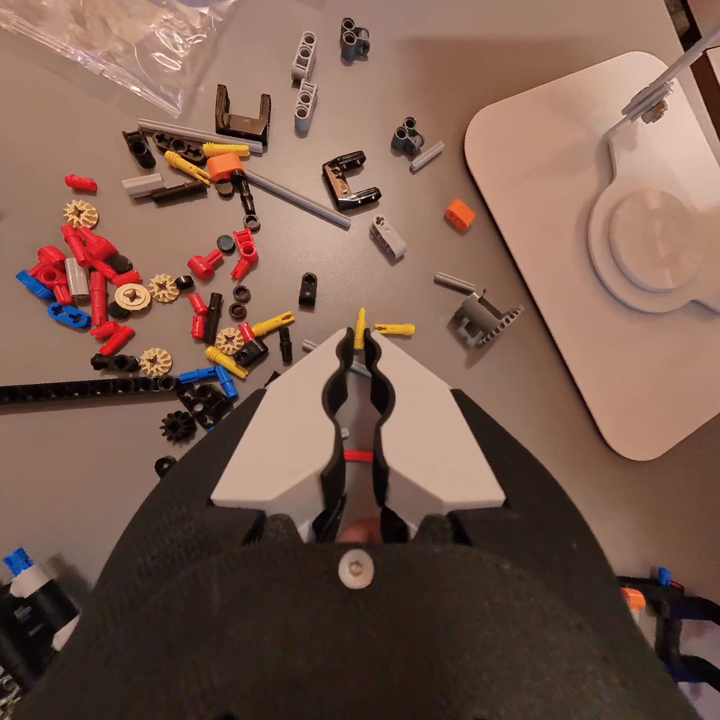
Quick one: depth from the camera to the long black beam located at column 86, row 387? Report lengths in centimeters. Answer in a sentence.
The long black beam located at column 86, row 387 is at a depth of 12.8 cm.
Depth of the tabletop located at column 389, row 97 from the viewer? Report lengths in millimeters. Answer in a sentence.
The estimated depth of the tabletop located at column 389, row 97 from the camera is 168 mm.
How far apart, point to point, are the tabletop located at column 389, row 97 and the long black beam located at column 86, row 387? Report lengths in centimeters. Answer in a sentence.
In the real scene, the tabletop located at column 389, row 97 and the long black beam located at column 86, row 387 are separated by 21.0 cm, point to point.
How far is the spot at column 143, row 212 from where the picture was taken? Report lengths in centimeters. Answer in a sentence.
The distance from the camera to the spot at column 143, row 212 is 14.2 cm.
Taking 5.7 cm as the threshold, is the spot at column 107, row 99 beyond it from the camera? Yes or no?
yes
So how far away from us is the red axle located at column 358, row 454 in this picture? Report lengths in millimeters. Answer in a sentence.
From the viewpoint of this photo, the red axle located at column 358, row 454 is 148 mm away.
